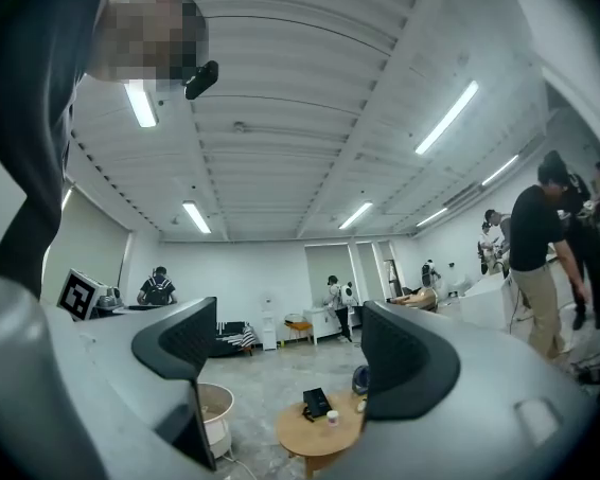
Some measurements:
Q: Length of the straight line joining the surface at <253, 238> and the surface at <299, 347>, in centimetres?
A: Roughly 283.5 cm.
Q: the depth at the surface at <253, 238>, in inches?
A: Maybe 162.1 in.
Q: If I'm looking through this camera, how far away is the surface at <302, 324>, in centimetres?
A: It's roughly 339.4 cm from the lens.
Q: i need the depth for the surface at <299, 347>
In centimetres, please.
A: 327.1 cm.
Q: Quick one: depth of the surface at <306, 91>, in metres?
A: It's about 1.172 m away.
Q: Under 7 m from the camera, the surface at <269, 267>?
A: yes
